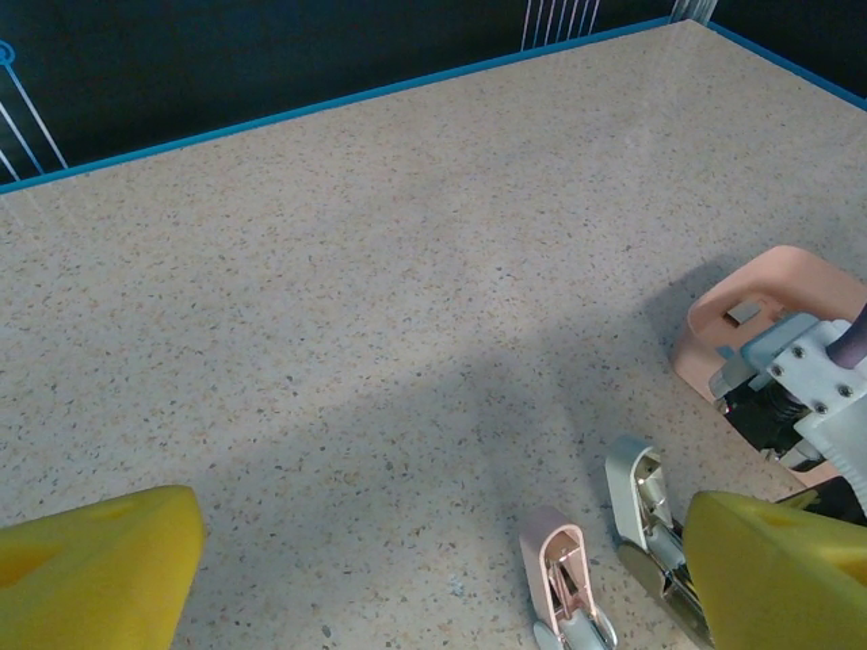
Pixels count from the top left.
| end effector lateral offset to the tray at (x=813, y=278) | 25.5 centimeters right. |
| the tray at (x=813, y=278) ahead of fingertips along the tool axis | 27.1 centimeters. |
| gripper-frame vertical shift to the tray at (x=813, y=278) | 6.2 centimeters down. |
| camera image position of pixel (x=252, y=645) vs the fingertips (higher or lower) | Lower. |
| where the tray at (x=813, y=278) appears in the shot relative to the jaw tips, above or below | Above. |
